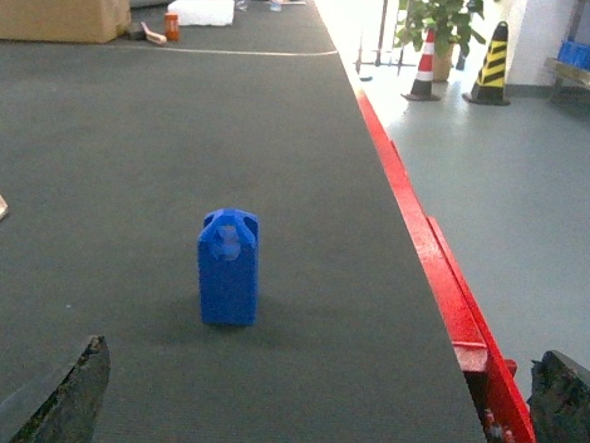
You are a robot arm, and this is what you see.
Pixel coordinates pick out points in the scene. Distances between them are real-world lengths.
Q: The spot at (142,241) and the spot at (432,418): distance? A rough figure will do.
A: 331 mm.
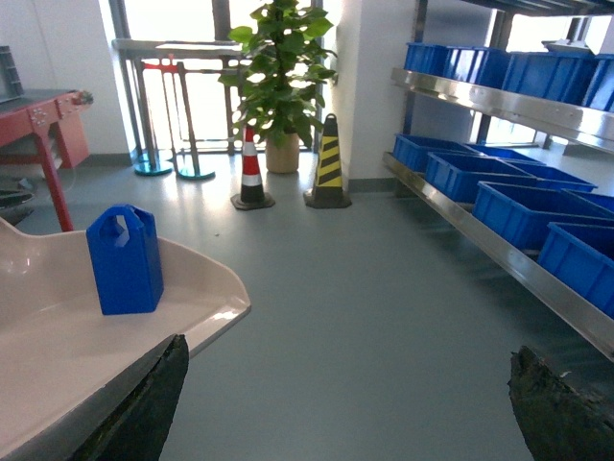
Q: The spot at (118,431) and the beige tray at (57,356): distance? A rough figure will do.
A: 275 mm.
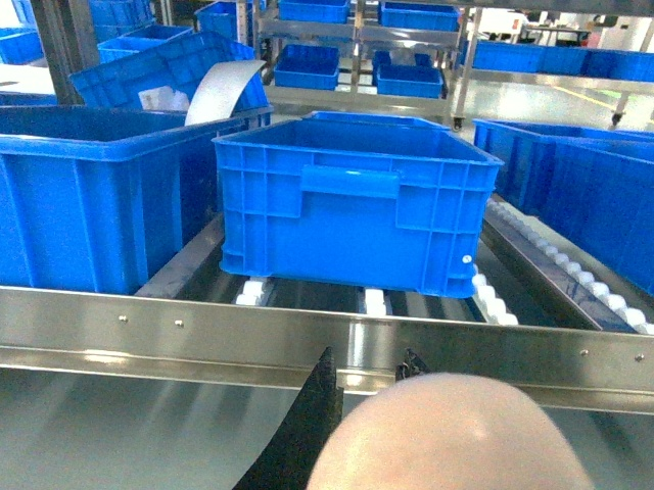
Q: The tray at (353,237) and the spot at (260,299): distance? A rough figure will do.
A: 131 mm.
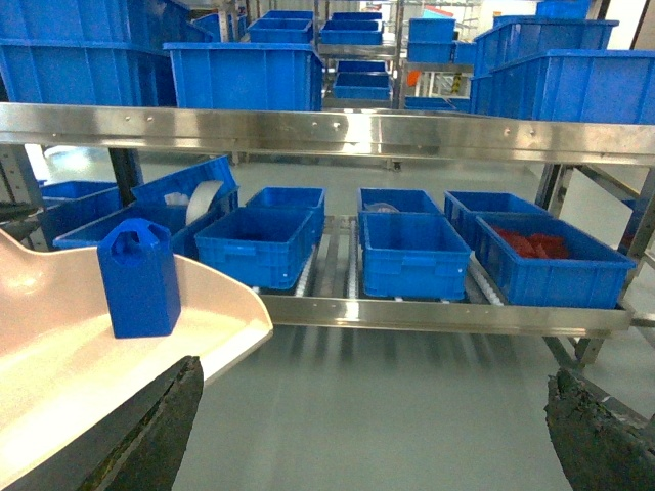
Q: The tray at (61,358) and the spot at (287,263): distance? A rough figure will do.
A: 1004 mm.
